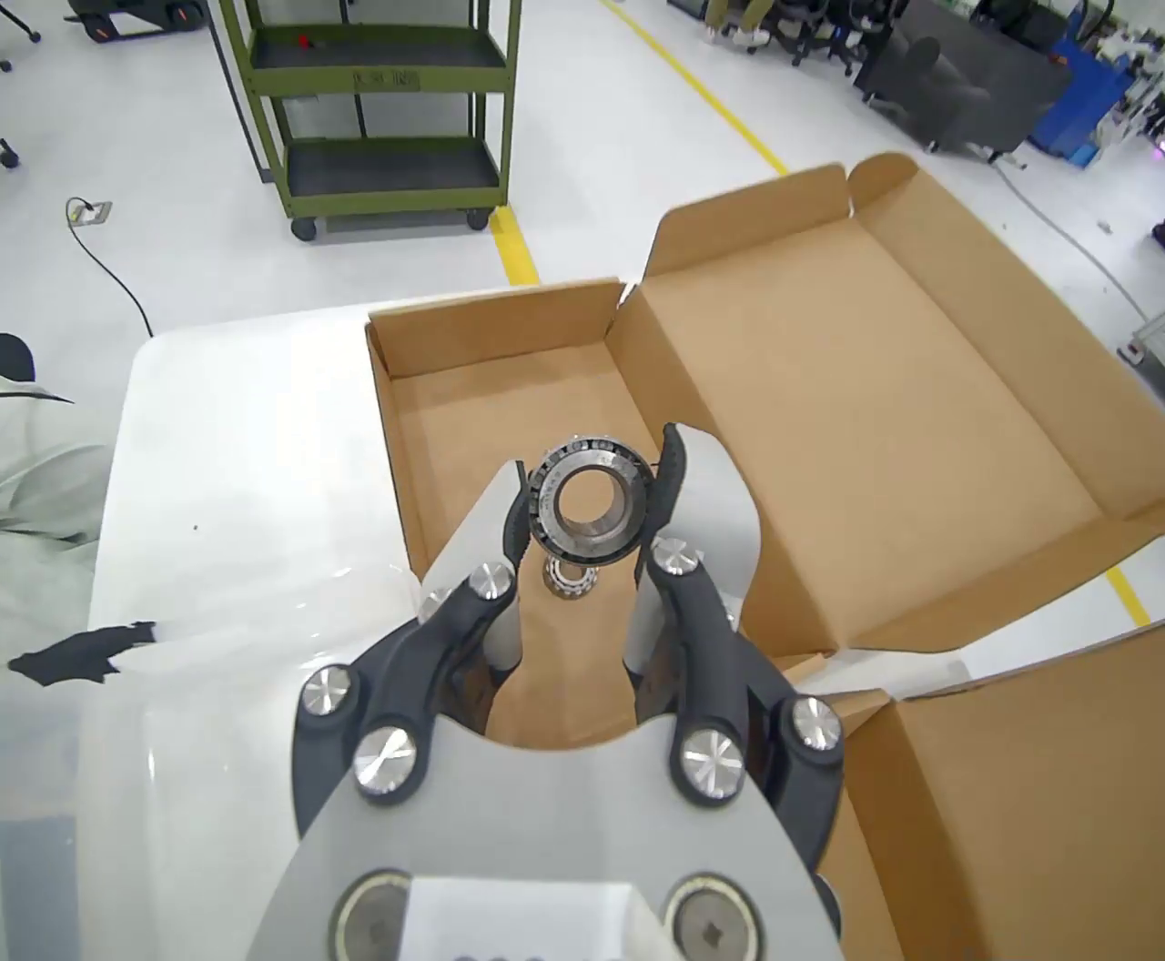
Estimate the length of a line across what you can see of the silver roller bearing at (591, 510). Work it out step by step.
Real size ≈ 3.7 cm
Edges: (591, 437), (591, 567)
Size in pixels = 567 - 437 = 130 px
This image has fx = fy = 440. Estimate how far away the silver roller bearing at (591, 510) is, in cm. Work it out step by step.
Depth = focal length × real size / size in pixels = 440 × 3.7 / 130 = 12.5 cm
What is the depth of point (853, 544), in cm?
25.8
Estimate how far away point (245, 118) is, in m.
1.18
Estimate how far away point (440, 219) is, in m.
1.34
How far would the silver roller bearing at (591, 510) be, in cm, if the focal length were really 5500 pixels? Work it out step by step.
Depth = focal length × real size / size in pixels = 5500 × 3.7 / 130 = 156.5 cm
